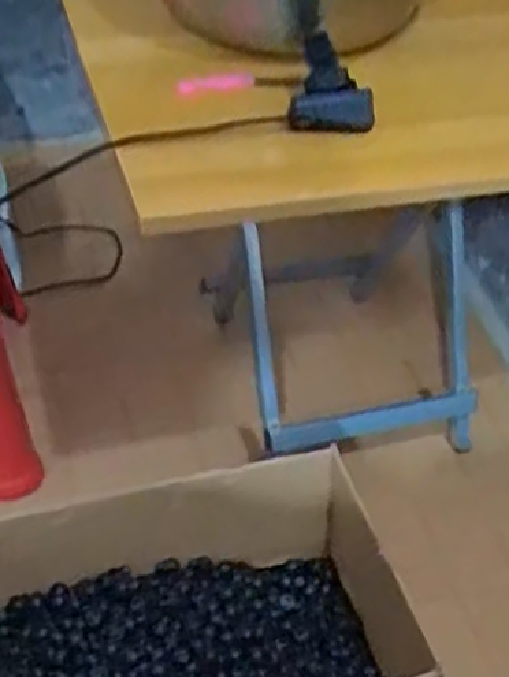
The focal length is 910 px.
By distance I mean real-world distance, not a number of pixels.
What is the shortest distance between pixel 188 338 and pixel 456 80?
657mm

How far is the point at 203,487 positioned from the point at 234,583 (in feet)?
0.357

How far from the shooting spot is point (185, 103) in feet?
3.157

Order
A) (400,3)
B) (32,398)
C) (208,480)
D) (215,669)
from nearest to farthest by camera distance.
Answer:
(215,669)
(208,480)
(400,3)
(32,398)

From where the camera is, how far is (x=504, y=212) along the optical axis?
142.3 centimetres

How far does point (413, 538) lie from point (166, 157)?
0.551 m

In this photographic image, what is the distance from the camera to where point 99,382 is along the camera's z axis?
1.483m

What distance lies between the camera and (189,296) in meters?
1.471

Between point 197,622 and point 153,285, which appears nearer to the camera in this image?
point 197,622

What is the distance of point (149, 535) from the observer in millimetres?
865

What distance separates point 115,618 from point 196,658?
84mm

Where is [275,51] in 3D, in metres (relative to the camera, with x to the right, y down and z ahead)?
(0.023, -0.282, 0.950)

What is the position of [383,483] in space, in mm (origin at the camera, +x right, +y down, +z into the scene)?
(169, 191, 1167)

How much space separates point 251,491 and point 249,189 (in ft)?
0.924

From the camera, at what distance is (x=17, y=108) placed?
188.4 cm

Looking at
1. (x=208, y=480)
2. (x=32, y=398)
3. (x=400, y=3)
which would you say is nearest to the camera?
(x=208, y=480)

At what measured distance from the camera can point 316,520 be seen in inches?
35.72

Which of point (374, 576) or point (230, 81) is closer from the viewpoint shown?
point (374, 576)

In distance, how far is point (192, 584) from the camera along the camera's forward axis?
0.869 meters

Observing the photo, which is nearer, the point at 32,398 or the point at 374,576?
the point at 374,576

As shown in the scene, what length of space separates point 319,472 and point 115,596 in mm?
228

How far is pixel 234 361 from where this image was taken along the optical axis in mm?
1497

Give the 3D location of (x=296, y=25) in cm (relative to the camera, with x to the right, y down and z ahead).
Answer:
(4.3, -30.3, 93.4)
